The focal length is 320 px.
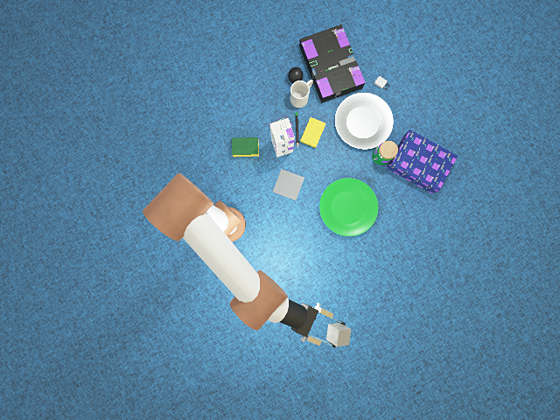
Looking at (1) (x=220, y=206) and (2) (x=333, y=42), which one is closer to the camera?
(1) (x=220, y=206)

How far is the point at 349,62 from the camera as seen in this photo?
125.6 cm

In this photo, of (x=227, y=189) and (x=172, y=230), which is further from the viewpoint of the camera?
(x=227, y=189)

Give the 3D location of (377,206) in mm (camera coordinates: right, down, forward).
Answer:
(376, -12, 1230)

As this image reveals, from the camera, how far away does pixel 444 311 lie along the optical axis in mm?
1217

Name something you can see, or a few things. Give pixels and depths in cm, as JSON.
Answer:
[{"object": "box", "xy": [282, 136], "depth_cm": 108.7}, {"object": "sponge", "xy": [245, 147], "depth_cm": 124.5}, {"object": "plate", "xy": [364, 121], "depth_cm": 128.2}]

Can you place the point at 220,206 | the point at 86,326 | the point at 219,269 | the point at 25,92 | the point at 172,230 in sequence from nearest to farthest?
the point at 172,230
the point at 219,269
the point at 220,206
the point at 86,326
the point at 25,92

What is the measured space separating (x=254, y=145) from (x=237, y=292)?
0.656 m

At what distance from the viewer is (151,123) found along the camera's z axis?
4.239ft

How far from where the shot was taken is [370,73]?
4.280 feet

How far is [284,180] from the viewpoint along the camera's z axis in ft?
4.141

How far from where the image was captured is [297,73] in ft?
4.082

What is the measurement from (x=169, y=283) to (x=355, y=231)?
747 mm

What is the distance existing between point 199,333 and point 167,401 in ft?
0.884

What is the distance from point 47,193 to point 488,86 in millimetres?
1825

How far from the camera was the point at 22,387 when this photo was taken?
1203 mm

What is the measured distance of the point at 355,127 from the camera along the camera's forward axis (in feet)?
4.201

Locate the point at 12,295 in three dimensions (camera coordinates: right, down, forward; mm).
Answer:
(-1034, 330, 1234)
